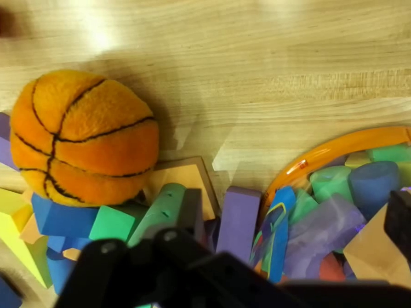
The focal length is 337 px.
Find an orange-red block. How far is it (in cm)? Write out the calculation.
Location: (330, 267)
Endpoints: (319, 267), (342, 267)
Size in the image = 342 - 319 = 23 px
Physical size ≈ 1.9 cm
Distance from the camera = focal length * physical size / size in the image = 337 * 1.9 / 23 = 27.8 cm
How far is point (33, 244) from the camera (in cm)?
45.7
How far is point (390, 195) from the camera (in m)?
0.158
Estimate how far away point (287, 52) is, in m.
0.314
